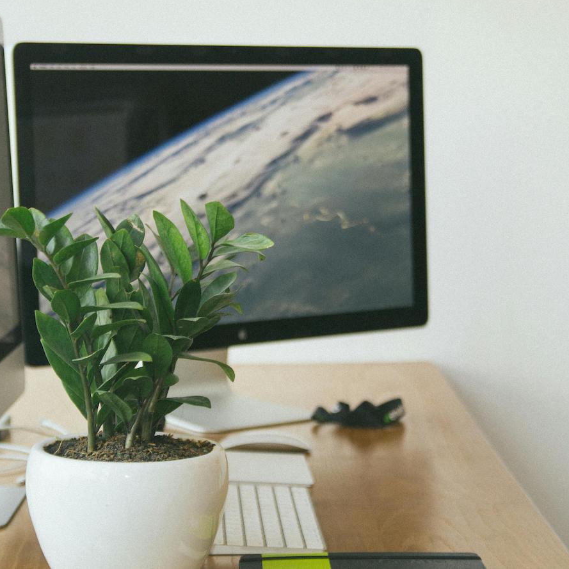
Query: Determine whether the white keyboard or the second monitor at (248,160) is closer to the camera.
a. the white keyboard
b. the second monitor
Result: a
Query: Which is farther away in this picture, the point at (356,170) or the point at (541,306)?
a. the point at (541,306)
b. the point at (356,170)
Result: a
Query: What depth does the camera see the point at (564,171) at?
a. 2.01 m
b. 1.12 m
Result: a
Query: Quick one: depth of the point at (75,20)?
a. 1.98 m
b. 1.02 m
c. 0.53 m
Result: a
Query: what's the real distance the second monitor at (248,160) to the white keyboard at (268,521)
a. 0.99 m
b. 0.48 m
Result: b
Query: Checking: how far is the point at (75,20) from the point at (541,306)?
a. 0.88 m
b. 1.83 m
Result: a
